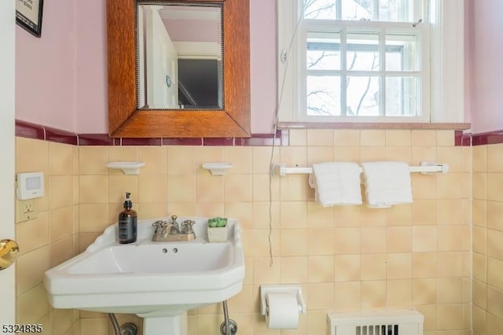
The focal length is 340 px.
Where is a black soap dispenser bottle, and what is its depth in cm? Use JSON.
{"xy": [127, 222], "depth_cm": 125.8}
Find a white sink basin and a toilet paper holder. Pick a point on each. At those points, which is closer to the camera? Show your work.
White sink basin: at (149, 273), depth ~ 96.7 cm
Toilet paper holder: at (280, 290), depth ~ 137.2 cm
Compare the depths: 96.7 < 137.2
Closer to the camera: white sink basin
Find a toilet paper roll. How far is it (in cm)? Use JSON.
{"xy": [282, 311], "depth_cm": 125.8}
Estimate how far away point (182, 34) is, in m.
1.362
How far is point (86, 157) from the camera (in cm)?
134.2
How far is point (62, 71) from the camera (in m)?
1.255
